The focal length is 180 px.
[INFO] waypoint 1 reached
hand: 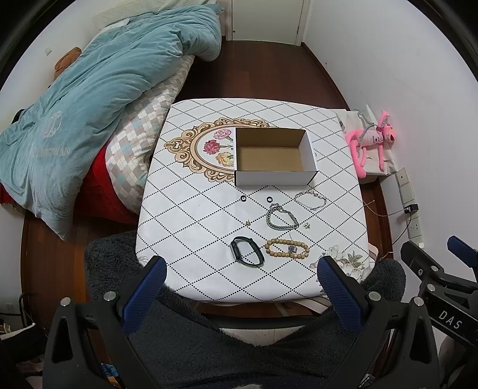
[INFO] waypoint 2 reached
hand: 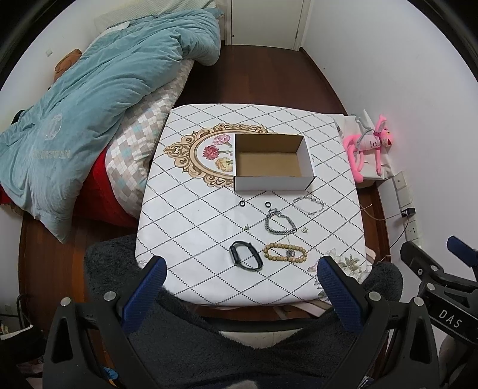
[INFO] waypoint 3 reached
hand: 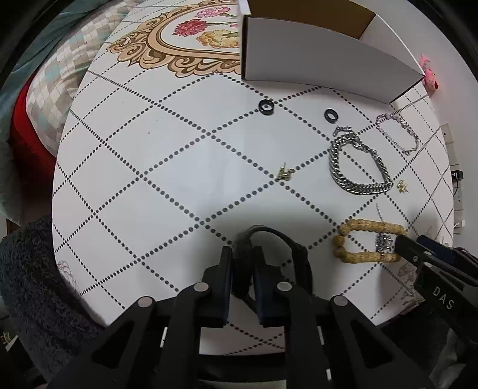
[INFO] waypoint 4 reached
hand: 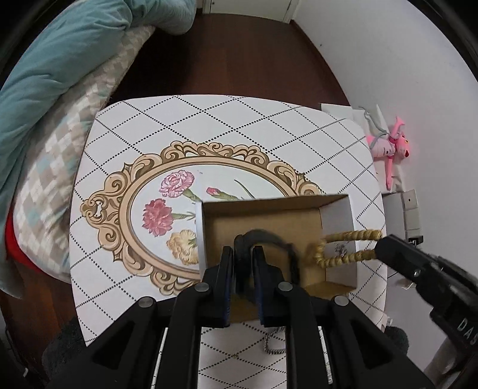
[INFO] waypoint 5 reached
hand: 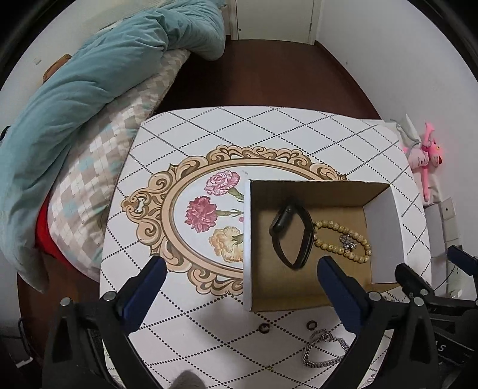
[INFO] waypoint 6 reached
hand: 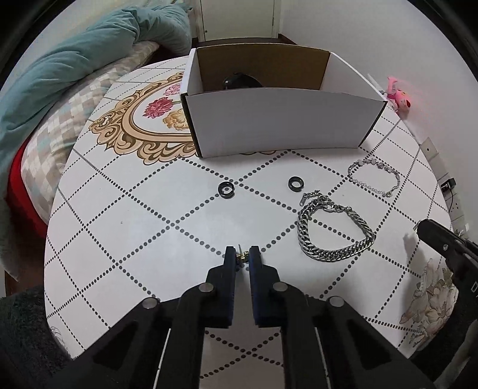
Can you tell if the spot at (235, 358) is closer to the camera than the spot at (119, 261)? Yes
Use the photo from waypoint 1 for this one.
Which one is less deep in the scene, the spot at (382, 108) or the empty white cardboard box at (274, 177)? The empty white cardboard box at (274, 177), by the look of it.
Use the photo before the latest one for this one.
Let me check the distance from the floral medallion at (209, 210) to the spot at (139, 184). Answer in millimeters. Around 127 millimetres, point to point.
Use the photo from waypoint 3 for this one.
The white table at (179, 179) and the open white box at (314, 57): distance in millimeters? It comes to 149 millimetres.
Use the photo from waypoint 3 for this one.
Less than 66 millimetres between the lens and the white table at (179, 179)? No
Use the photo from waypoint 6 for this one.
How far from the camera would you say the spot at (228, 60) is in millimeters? That's 170 millimetres.
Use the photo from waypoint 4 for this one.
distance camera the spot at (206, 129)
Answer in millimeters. 262 millimetres.
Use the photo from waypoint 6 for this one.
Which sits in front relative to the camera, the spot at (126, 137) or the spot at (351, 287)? The spot at (351, 287), by the look of it.
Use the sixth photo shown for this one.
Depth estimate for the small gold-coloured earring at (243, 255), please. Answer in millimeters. About 129 millimetres from the camera.
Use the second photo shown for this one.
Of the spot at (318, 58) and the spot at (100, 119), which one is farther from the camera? Probably the spot at (318, 58).
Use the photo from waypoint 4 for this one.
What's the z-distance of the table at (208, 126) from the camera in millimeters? 264 millimetres, roughly.
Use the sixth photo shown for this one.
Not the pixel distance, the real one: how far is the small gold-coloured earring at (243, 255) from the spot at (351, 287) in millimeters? About 92 millimetres, straight-line.
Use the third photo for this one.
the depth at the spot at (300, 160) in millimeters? The depth is 134 millimetres.
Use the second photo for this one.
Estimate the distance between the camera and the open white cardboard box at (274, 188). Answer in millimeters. 430 millimetres or so.
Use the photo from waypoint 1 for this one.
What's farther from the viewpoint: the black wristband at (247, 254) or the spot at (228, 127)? It would be the spot at (228, 127).
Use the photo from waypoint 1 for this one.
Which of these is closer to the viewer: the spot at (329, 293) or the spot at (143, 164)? The nearer one is the spot at (329, 293).
